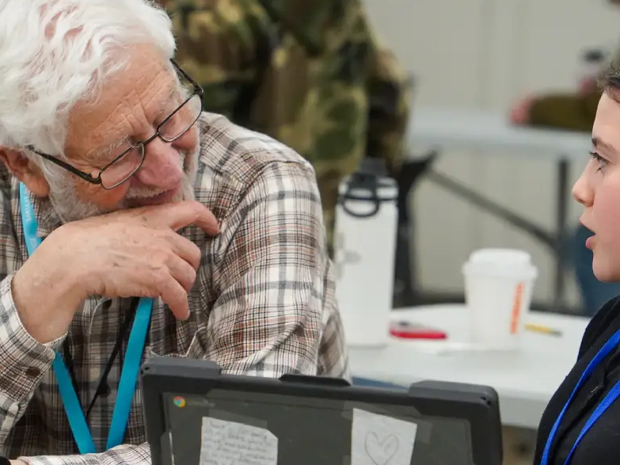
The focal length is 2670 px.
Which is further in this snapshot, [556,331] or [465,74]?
[465,74]

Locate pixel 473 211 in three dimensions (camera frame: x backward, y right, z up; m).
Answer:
(-12.61, 0.77, 0.10)

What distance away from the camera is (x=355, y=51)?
20.3 ft

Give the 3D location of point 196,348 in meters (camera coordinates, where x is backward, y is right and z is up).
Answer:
(-3.23, -0.14, -0.14)

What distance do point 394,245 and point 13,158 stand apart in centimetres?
131

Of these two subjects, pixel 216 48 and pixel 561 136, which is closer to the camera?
pixel 216 48

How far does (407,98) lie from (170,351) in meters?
3.60

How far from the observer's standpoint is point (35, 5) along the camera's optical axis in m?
3.06

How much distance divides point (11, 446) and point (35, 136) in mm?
455

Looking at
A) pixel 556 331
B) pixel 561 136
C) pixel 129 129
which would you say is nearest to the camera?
pixel 129 129

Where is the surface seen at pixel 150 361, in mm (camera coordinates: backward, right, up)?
(-2363, -142, -114)

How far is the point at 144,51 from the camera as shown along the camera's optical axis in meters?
3.09

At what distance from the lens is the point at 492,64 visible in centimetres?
1229

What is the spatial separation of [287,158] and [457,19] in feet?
29.8

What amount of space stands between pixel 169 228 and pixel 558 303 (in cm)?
795

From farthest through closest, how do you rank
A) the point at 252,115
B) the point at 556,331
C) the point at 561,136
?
the point at 561,136 → the point at 252,115 → the point at 556,331

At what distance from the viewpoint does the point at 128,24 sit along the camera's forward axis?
10.1ft

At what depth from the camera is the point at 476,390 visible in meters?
2.16

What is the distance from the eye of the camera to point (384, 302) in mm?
4482

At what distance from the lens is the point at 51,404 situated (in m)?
3.32

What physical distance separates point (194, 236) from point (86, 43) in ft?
1.12

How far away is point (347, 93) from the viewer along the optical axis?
241 inches
